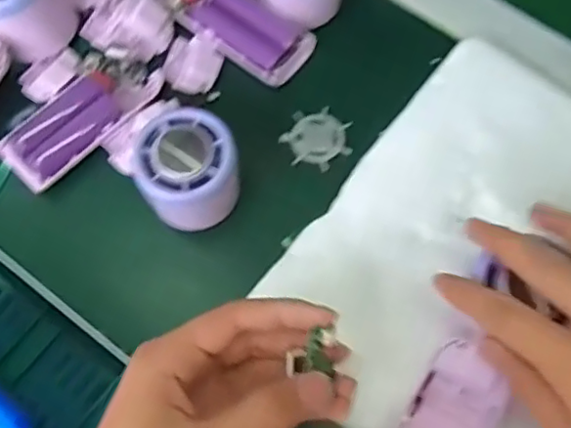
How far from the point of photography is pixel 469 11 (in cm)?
41.5

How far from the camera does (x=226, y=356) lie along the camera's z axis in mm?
300

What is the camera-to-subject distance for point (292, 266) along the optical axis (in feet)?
1.185

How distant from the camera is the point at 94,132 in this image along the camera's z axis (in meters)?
0.380

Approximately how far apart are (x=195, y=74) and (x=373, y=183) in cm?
13.7

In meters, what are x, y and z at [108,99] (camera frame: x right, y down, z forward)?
(-0.113, -0.073, 0.394)

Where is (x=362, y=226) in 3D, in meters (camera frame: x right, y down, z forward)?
(0.046, 0.007, 0.367)

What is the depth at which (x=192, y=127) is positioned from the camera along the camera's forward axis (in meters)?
0.345

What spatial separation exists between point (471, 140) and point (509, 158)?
25 mm

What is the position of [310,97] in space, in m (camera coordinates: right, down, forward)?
(0.016, -0.077, 0.406)

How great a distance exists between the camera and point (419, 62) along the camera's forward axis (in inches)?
16.04

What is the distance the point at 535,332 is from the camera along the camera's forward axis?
251 millimetres

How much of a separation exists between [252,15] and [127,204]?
15.3cm

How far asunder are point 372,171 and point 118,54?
17.9 centimetres

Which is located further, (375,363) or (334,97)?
(334,97)

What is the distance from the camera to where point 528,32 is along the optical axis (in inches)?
16.17

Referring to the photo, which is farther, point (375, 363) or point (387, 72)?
point (387, 72)

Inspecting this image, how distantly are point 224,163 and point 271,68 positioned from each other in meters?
0.095

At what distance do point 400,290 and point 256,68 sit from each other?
0.168m

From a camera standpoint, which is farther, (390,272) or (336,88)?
(336,88)

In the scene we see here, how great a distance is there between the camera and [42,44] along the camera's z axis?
1.343 ft
